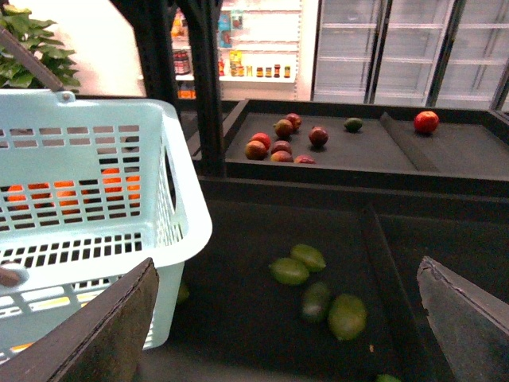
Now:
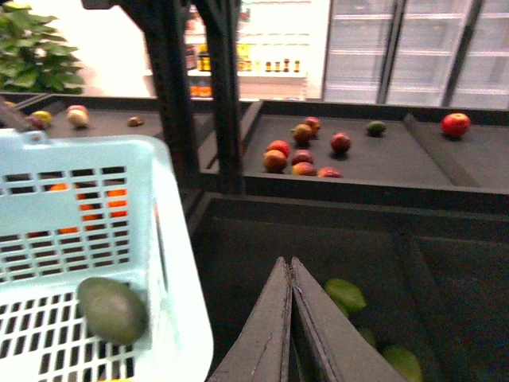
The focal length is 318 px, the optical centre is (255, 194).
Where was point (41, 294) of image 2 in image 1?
[64, 238]
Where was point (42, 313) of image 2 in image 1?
[67, 252]
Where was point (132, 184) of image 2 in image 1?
[144, 141]
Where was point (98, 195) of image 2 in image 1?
[115, 150]
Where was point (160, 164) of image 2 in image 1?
[170, 118]
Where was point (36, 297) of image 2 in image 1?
[60, 241]
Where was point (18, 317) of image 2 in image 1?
[46, 255]
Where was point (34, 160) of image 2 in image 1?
[64, 116]
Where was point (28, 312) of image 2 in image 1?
[53, 252]
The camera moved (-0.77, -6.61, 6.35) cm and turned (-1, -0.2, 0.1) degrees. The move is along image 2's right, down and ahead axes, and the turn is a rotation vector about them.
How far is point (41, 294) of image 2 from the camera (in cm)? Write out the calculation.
Same point in image 1: (64, 238)
Lens distortion: small
Without the rotation = (64, 238) rotated by (1, 0.2, -0.1) degrees = (66, 233)
Shift in y = 233 - 294 = -61 px
Pixels from centre = 233 - 194 = 39 px
Depth = (focal length · move down - pixels from centre · move ahead) / shift = (318 · (-6.61) - 39 · 6.35) / (-61) = (-2101.98 - 247.65) / (-61) = -2349.63 / (-61) = 38.5 cm
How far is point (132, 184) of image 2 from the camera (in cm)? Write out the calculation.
Same point in image 1: (144, 141)
Lens distortion: small
Without the rotation = (144, 141) rotated by (1, 0.2, -0.1) degrees = (145, 136)
Shift in y = 136 - 184 = -48 px
Pixels from centre = 136 - 194 = -58 px
Depth = (focal length · move down - pixels from centre · move ahead) / shift = (318 · (-6.61) - (-58) · 6.35) / (-48) = (-2101.98 - (-368.3)) / (-48) = -1733.68 / (-48) = 36.1 cm
